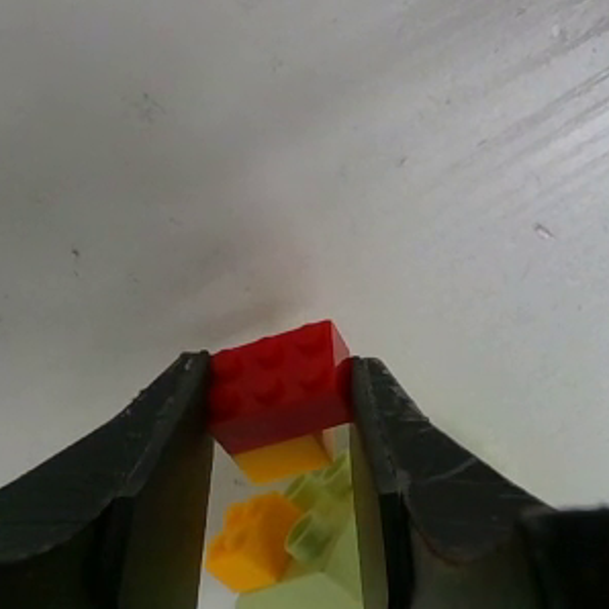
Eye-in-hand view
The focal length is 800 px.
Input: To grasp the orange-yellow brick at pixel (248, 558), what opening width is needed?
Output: 0.015 m.
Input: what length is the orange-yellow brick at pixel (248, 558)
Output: 0.022 m.
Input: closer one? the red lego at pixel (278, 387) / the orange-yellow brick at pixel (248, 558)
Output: The red lego.
